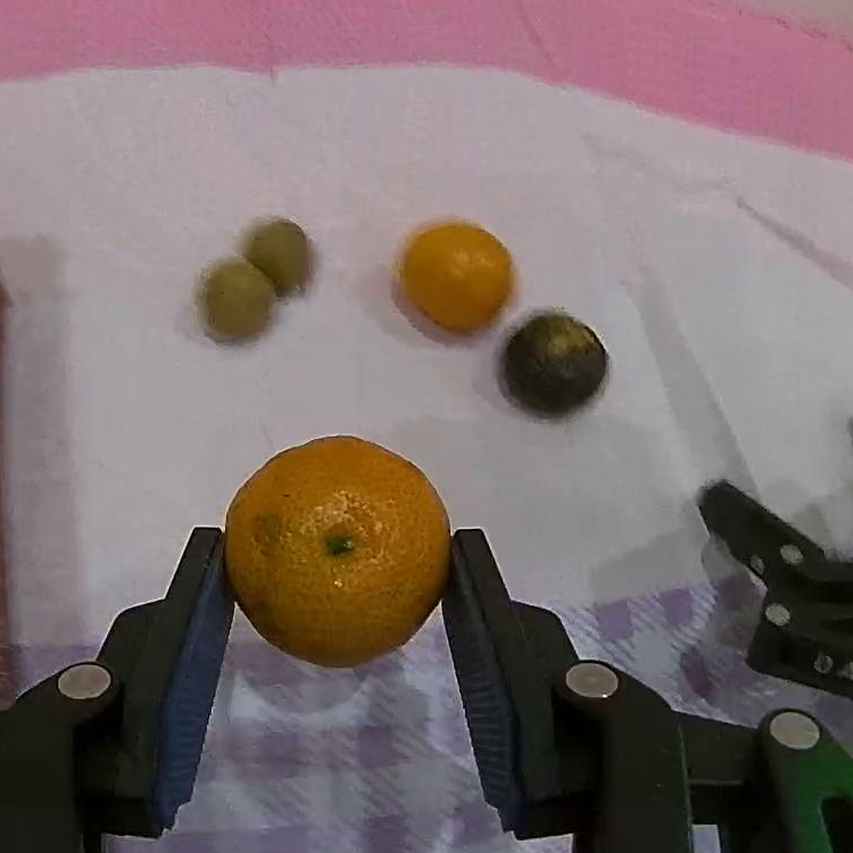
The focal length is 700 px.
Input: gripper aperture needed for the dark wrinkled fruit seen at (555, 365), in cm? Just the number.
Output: 3.6
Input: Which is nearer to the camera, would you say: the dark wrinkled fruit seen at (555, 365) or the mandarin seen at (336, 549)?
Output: mandarin
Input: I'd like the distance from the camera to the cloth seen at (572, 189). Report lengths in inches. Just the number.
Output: 10.9
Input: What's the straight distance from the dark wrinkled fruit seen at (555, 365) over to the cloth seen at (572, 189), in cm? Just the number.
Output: 10.5
